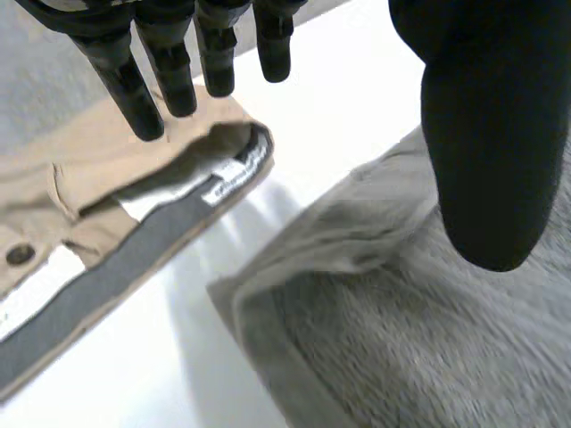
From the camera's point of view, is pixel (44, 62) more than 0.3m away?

Yes.

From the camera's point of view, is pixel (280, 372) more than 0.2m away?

No.

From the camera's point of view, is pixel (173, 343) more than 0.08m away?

Yes.

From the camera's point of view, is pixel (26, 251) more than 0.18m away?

Yes.

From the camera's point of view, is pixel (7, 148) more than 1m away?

No.

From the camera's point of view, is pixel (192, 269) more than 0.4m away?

No.

